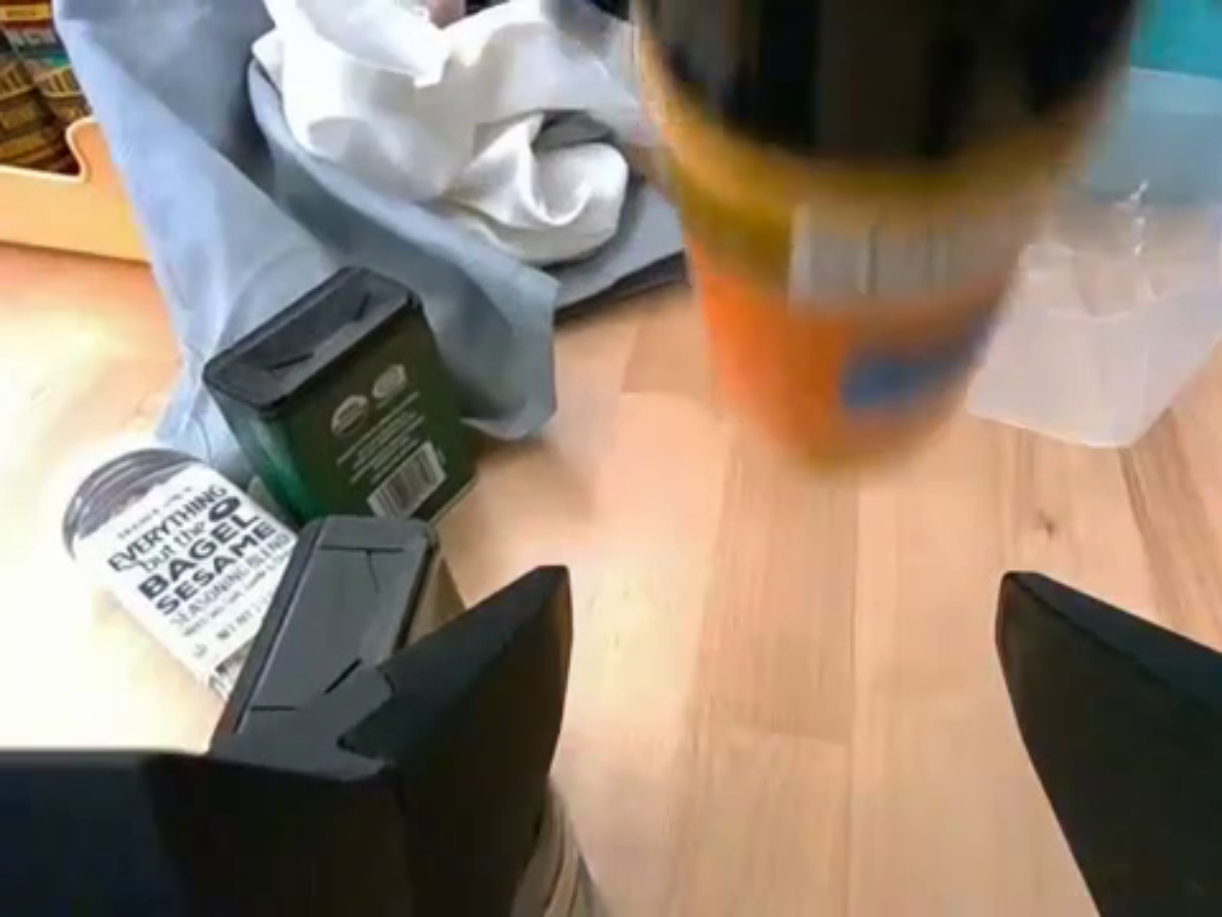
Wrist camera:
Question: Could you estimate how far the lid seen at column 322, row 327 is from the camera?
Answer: It's about 9.0 inches away.

